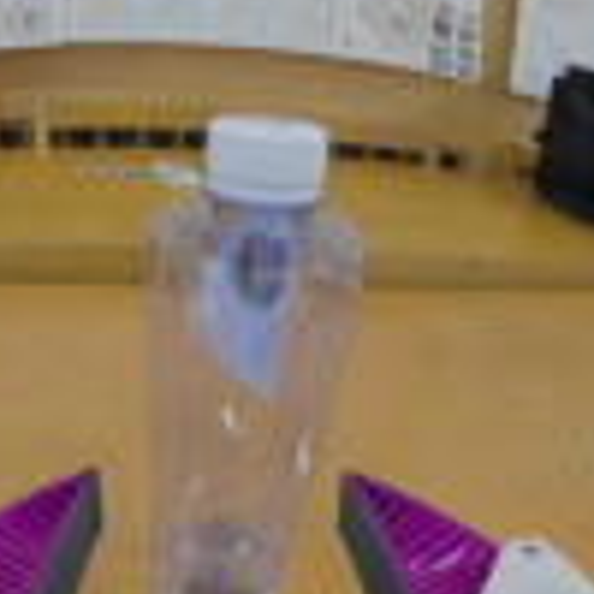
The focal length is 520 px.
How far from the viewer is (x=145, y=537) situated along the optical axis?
26.4cm

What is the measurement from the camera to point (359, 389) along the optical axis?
42.2cm

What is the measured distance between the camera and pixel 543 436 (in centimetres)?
38.8

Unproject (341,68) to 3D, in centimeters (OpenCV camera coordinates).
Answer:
(9.7, -43.8, 93.5)

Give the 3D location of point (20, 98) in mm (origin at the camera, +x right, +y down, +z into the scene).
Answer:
(-504, -375, 820)

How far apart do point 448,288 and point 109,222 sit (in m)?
0.403

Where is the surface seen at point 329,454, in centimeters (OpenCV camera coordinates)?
(2.5, 10.9, 35.0)

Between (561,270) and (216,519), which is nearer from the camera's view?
(216,519)

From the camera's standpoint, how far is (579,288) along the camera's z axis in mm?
676

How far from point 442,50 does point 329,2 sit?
10.10 inches

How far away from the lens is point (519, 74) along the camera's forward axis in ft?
3.288

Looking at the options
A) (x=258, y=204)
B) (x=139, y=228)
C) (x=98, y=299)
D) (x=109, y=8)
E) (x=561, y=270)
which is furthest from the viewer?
(x=109, y=8)

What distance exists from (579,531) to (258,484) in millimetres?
274

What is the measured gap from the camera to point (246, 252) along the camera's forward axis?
126mm

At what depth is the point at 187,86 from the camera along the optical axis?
89.0 centimetres

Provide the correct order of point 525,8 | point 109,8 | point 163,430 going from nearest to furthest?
point 163,430
point 109,8
point 525,8

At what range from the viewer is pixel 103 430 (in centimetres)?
33.3

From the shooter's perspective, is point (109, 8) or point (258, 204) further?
point (109, 8)

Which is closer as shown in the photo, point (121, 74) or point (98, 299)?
point (98, 299)

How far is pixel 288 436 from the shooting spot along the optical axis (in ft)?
0.499

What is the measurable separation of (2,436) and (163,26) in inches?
30.58

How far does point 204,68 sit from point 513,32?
67.4 cm
